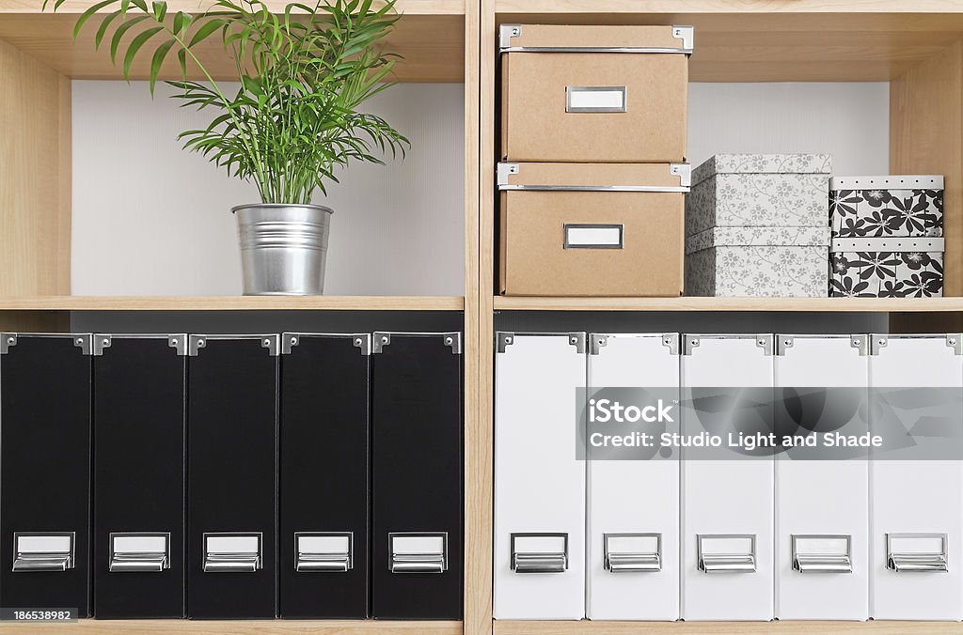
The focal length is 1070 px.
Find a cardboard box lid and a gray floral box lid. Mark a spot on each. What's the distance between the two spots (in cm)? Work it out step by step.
Cardboard box lid: pixel (595, 38), depth: about 117.3 cm
Gray floral box lid: pixel (757, 238), depth: about 124.9 cm
Gap across the image: about 29.0 cm
Depth gap = 124.9 - 117.3 = 7.6 cm
Straight-line distance = sqrt(gap across the image^2 + depth gap^2) = sqrt(29.0^2 + 7.6^2) = 30.0 cm
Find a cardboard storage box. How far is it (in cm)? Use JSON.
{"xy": [594, 93], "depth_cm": 117.0}
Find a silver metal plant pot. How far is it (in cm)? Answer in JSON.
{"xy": [283, 248], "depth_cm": 120.2}
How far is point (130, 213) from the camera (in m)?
1.443
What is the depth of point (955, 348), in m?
1.184
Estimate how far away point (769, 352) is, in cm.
118.2
